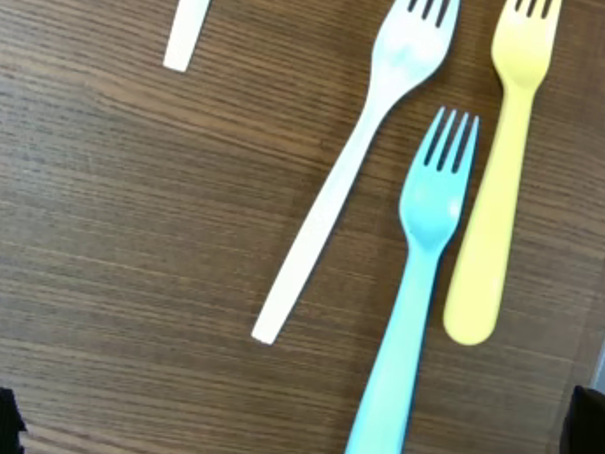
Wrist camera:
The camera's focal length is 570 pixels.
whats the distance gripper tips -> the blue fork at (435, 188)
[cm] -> 15.2 centimeters
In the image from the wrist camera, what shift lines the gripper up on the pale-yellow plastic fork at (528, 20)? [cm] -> Right 9.7 centimeters and up 4.2 centimeters
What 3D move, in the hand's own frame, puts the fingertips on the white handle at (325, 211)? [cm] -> Right 1.3 centimeters, down 2.6 centimeters and forward 13.3 centimeters
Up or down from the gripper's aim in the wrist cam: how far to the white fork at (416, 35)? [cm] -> Up 3.8 centimeters
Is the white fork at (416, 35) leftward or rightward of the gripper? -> Right
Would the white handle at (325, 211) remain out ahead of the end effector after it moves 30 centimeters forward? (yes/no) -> No
